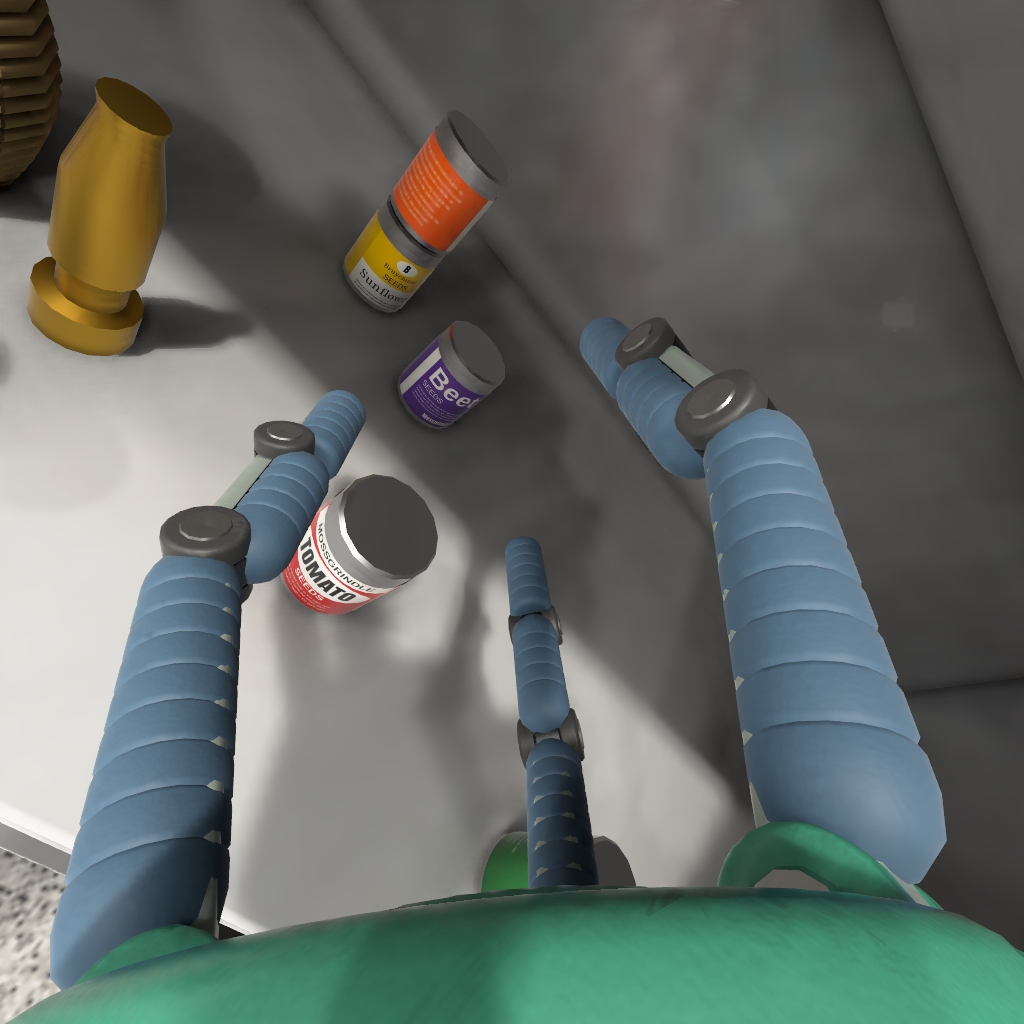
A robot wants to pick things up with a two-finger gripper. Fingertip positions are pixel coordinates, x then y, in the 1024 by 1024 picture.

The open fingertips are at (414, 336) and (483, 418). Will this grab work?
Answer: Yes

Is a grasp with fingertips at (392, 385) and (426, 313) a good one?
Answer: No

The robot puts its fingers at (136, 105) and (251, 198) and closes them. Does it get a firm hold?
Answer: No

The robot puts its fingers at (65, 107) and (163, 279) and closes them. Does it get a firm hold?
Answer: Yes

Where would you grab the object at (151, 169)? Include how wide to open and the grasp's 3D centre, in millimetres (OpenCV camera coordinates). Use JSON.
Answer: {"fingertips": [[5, 141], [202, 239]], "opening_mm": 50, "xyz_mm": [-131, -104, 154]}

